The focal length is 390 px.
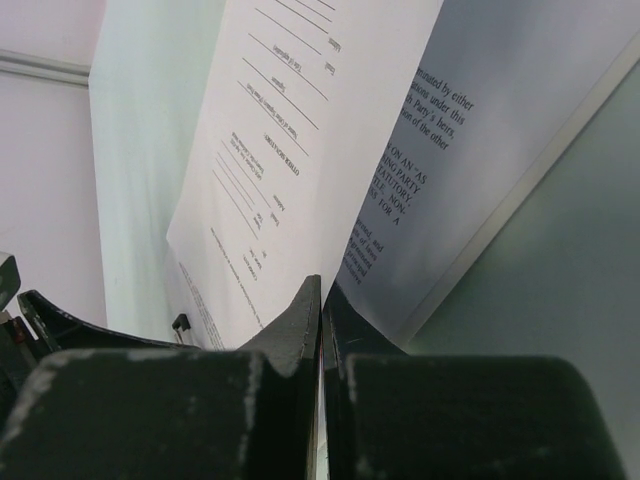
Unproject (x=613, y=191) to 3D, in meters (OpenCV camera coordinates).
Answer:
(0.076, -0.011, 0.100)

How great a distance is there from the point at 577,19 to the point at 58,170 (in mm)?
794

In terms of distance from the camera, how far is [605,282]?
0.102 meters

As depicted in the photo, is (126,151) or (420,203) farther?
(126,151)

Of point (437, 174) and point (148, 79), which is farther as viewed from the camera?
point (148, 79)

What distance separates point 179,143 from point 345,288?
242 mm

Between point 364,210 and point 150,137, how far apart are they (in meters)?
0.336

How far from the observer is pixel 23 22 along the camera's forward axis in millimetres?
618

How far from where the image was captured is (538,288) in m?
0.116

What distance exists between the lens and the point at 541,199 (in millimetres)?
114

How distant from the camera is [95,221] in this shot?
27.93 inches

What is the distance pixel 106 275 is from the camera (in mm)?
674

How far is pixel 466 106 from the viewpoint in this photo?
132mm

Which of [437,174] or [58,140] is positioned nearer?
[437,174]

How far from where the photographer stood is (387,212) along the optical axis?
0.162 metres

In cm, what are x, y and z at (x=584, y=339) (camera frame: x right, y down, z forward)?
(7.3, 2.9, 10.7)

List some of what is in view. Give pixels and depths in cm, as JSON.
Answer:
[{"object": "file sheet", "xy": [290, 150], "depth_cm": 18.5}]

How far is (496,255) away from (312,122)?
9.4 cm
